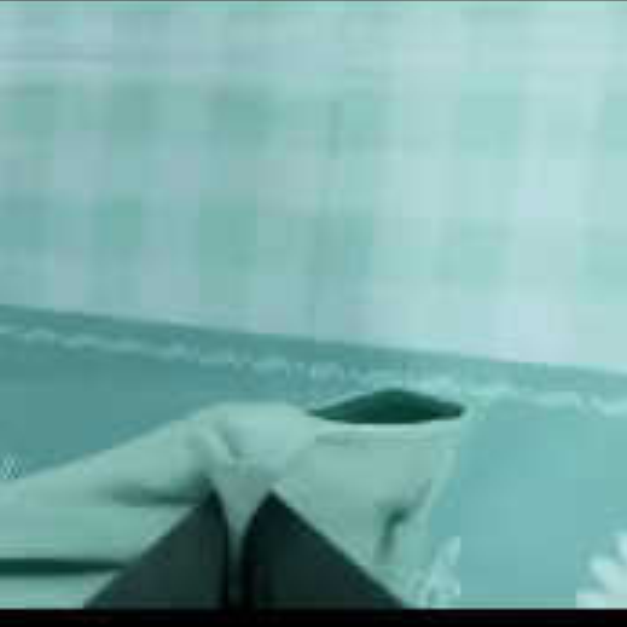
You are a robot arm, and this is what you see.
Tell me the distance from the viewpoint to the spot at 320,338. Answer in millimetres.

540 millimetres

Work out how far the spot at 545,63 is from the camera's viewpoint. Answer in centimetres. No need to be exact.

52 centimetres

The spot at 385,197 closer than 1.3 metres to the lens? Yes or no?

yes

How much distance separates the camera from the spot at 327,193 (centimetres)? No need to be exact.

54 centimetres

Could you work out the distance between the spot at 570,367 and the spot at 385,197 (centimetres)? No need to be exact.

15 centimetres

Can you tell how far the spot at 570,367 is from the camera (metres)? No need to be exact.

0.51 metres

